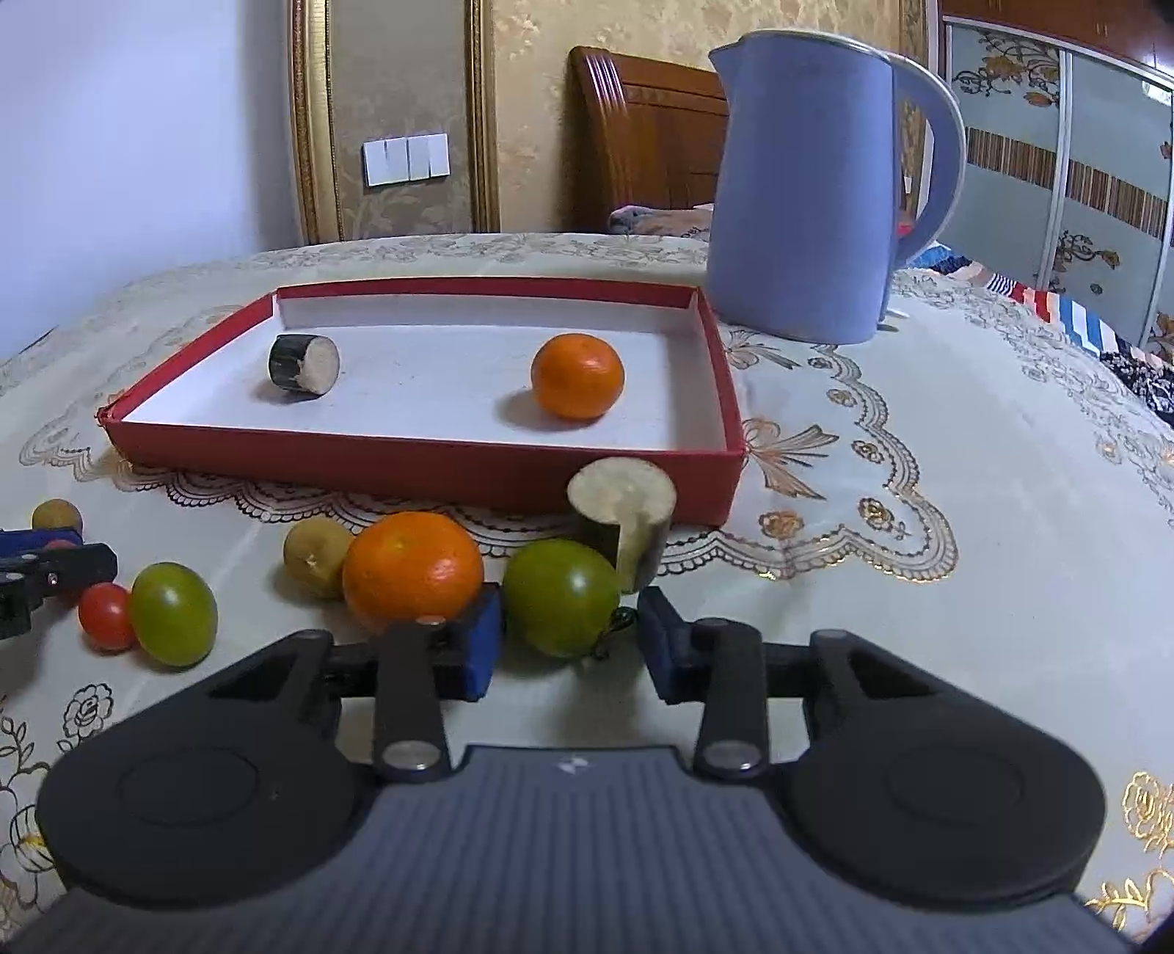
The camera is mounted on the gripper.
Would the blue kettle need to be nudged right or left to be horizontally centred in the image?

Left

In the picture, does the path from the blue kettle to the red tray at pixel (412, 470) go down or up?

Down

in this photo, which way does the red tray at pixel (412, 470) have to slide to end up at the blue kettle: right or left?

Right

With the gripper fingers opening to 0.02 m, is the green tomato at pixel (562, 596) narrow enough to fit between them?

No

